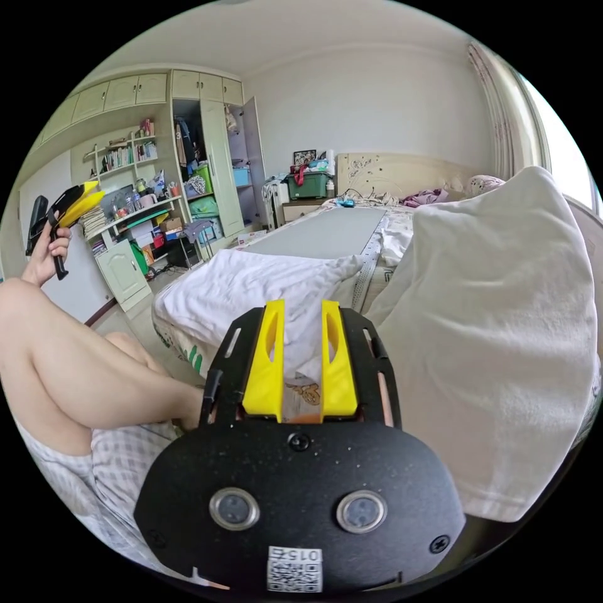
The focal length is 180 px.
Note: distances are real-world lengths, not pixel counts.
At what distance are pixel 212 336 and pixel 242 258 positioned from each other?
332mm

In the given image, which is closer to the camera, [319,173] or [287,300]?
[287,300]

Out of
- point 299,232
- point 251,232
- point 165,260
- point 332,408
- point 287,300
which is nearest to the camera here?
point 332,408

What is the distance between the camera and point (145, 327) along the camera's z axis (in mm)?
1123

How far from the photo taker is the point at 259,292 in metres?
0.39

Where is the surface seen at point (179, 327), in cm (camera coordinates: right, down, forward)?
(-28.4, 5.0, 36.4)

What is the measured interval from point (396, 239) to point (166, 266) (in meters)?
2.64

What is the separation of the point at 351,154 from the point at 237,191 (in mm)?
1635

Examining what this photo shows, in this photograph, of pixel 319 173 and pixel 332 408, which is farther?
pixel 319 173

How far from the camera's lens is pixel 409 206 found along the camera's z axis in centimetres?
147.0

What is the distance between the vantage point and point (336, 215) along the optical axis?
1.06 m

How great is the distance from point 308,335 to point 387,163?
7.411ft

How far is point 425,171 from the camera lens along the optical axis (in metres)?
1.31

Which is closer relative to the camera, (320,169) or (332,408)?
(332,408)

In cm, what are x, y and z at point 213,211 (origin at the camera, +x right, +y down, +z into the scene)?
(-115.4, -127.3, 203.5)

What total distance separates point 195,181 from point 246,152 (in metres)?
1.03

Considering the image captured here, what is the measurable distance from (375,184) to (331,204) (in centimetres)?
68.0

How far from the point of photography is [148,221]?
1.50 m

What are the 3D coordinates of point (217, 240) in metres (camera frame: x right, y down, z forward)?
(-1.145, -0.904, 2.215)

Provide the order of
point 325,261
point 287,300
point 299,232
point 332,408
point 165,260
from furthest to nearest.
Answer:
point 165,260 → point 299,232 → point 325,261 → point 287,300 → point 332,408

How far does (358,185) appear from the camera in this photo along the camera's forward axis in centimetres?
177.2

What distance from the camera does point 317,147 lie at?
1715 millimetres

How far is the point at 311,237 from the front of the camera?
0.69 m
